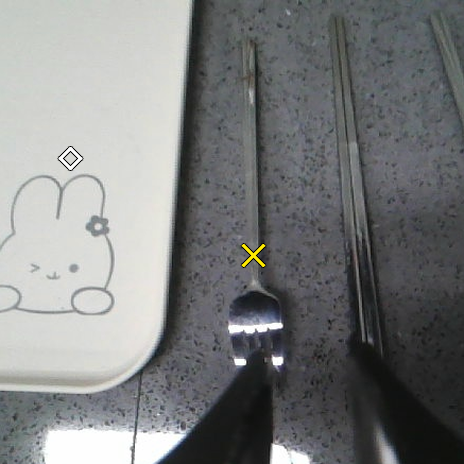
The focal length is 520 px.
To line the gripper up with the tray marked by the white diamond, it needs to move 4.9 inches left.
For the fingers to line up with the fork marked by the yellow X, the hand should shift 1.1 inches left.
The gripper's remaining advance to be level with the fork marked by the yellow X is 5.5 inches.
